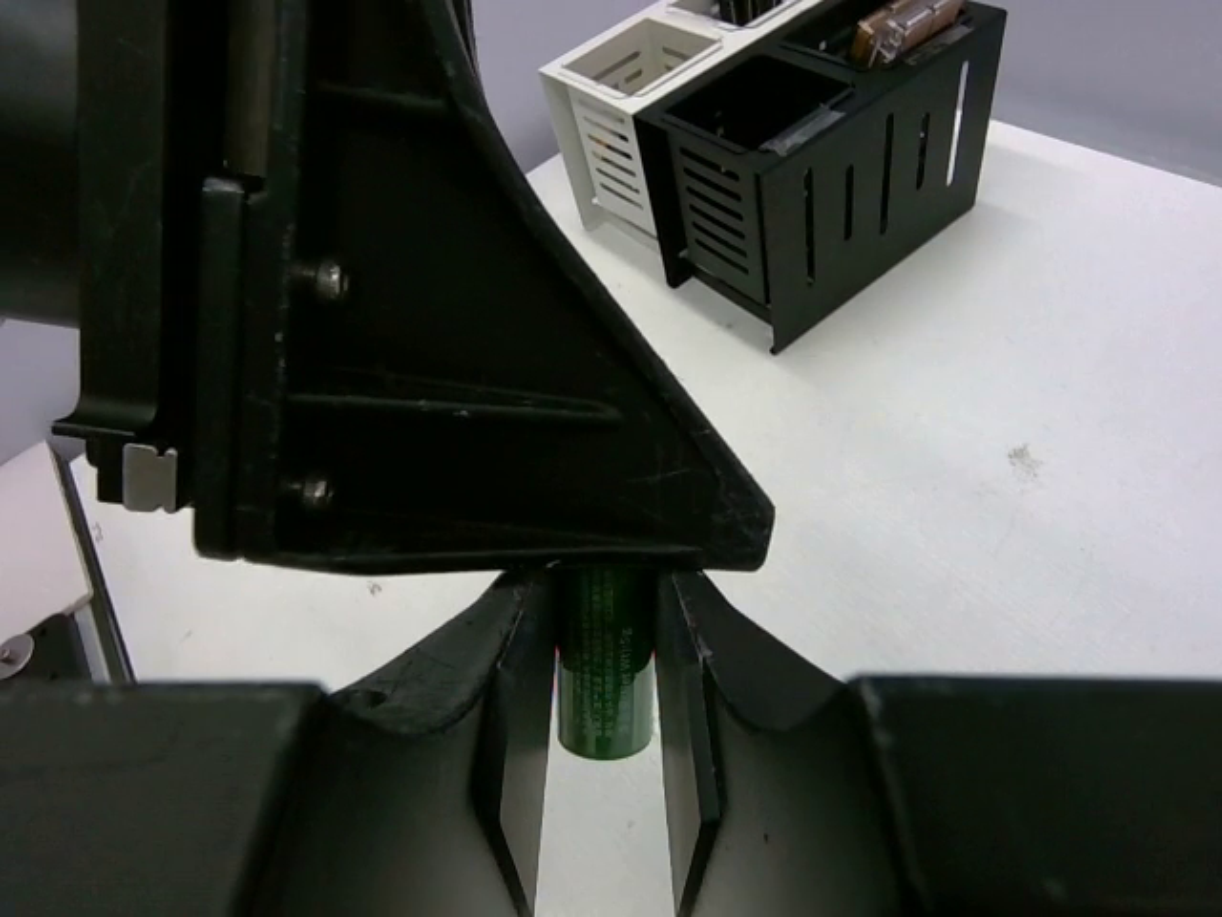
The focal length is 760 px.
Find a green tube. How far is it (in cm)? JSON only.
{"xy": [604, 711], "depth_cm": 13.9}
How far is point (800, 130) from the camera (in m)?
0.382
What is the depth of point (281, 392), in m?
0.097
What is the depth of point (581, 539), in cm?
12.3
